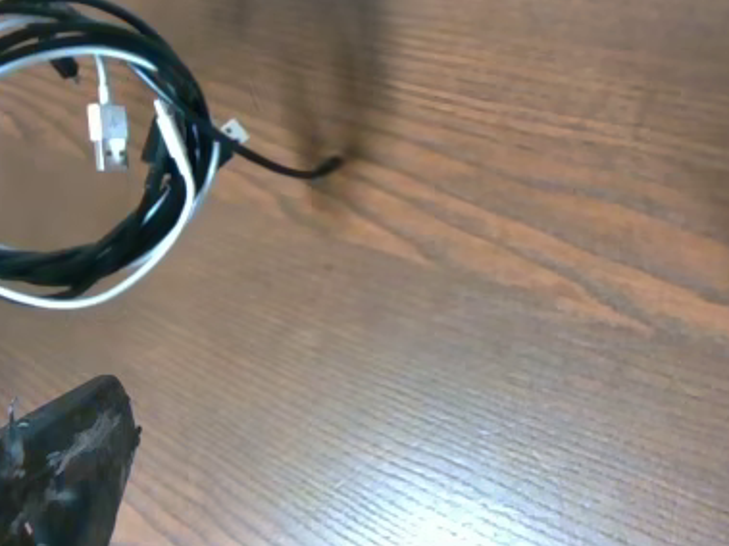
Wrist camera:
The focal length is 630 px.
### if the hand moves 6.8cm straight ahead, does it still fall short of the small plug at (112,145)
Yep.

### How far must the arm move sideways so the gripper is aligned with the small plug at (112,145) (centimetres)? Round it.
Left by 12cm.

